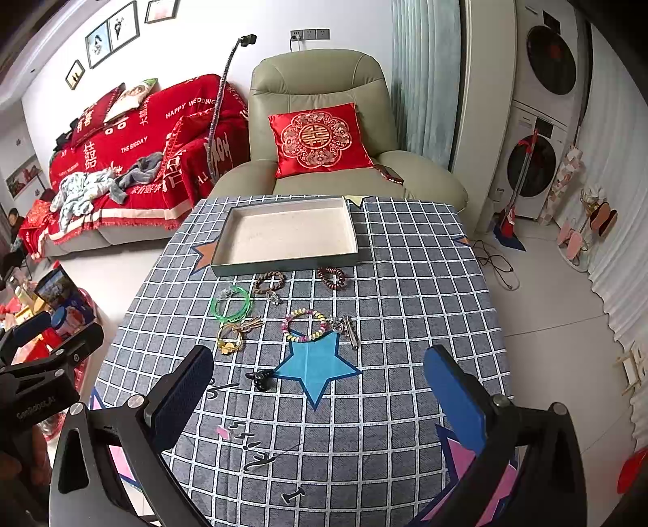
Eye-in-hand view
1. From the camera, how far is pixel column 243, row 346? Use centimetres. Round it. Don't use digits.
Thirty-eight centimetres.
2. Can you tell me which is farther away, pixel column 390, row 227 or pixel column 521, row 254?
Pixel column 521, row 254.
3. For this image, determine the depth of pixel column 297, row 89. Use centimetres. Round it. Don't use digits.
One hundred one centimetres.
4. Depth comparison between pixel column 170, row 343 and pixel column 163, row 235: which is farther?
Pixel column 163, row 235.
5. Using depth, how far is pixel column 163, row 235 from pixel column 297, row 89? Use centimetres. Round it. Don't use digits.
One hundred nine centimetres.
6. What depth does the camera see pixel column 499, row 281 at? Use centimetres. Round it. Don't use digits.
One hundred ten centimetres.
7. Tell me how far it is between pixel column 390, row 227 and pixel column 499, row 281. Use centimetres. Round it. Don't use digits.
One hundred centimetres.
